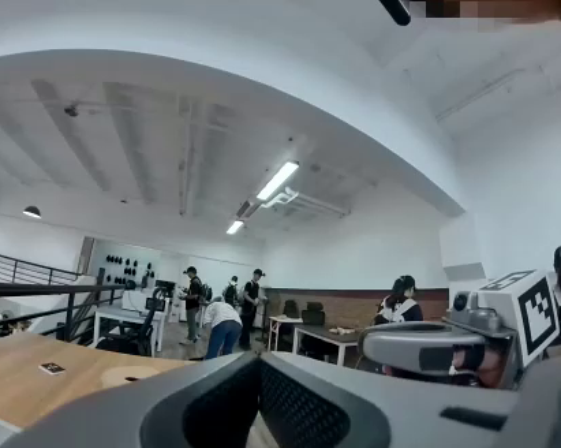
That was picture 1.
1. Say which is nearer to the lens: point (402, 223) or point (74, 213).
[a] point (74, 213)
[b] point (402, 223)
[b] point (402, 223)
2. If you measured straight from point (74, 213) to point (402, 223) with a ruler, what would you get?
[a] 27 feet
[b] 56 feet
[a] 27 feet
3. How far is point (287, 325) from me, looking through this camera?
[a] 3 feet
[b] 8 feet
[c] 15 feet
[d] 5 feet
[c] 15 feet
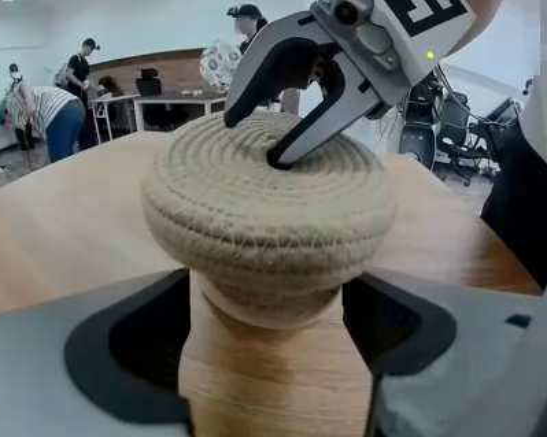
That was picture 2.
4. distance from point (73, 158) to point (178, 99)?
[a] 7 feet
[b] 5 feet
[a] 7 feet
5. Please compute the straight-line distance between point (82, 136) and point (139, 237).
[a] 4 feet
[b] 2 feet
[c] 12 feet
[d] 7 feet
[c] 12 feet
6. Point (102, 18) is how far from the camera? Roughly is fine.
6 feet.
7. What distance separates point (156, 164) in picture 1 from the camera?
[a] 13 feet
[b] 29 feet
[a] 13 feet
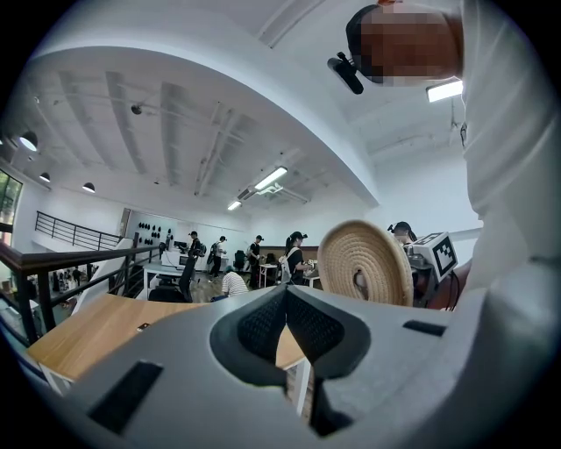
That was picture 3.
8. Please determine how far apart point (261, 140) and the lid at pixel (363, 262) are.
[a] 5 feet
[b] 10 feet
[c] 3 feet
[b] 10 feet
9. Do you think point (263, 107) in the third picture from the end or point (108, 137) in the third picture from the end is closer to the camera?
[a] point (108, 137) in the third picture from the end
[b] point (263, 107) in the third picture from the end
[b] point (263, 107) in the third picture from the end
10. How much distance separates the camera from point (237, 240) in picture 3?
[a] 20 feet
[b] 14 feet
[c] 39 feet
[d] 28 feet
[a] 20 feet
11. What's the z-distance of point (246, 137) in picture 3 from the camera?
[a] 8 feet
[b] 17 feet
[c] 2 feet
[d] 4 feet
[a] 8 feet
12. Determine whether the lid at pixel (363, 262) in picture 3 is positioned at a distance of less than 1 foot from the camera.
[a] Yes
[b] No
[a] Yes
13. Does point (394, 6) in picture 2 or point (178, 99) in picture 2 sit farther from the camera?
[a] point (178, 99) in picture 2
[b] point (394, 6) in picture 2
[a] point (178, 99) in picture 2
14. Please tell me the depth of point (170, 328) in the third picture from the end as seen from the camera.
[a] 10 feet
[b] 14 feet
[b] 14 feet
